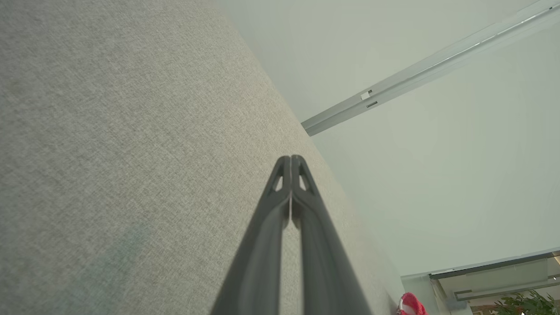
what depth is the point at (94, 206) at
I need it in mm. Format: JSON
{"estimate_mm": 126}
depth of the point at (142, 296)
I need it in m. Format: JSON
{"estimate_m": 0.131}
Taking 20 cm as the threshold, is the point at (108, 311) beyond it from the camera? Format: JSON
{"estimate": false}
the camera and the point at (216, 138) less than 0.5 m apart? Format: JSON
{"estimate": true}
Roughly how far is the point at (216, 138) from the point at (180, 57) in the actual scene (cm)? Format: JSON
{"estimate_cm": 9.1}
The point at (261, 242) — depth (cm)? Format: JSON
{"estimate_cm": 6.2}
